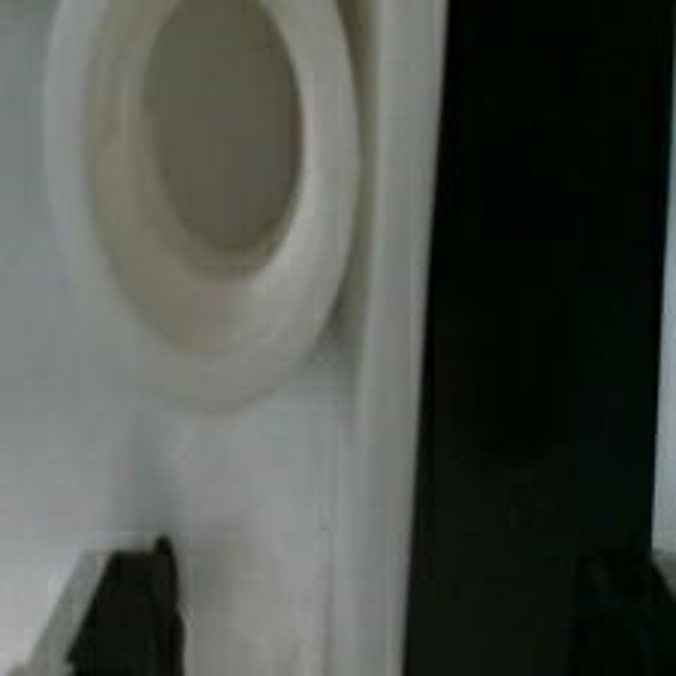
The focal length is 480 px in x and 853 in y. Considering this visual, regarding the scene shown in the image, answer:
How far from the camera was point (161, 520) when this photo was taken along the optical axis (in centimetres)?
8.8

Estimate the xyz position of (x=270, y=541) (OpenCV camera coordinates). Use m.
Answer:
(-0.014, 0.023, 0.092)

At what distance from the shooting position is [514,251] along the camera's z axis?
0.090m

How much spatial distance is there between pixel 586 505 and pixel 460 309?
3.9 cm

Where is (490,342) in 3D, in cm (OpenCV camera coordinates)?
(2.9, 0.1, 9.3)

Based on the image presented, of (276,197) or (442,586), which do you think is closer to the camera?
(276,197)

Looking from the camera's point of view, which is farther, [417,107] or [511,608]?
[511,608]

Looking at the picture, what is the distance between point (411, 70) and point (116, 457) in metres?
0.064

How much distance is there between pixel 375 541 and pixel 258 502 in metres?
0.024

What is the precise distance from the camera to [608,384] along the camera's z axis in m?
0.098

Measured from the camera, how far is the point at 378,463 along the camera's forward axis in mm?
93

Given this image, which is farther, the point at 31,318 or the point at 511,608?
the point at 511,608

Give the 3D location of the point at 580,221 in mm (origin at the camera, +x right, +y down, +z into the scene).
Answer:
(45, -12, 91)

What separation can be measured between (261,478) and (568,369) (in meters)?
0.062

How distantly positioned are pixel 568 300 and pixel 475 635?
4.4 cm

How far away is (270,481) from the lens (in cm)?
9.0

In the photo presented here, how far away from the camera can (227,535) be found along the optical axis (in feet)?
0.296

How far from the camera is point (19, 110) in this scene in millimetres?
74

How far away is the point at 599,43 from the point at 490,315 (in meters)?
0.033

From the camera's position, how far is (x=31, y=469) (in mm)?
83

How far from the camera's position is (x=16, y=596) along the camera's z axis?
87mm
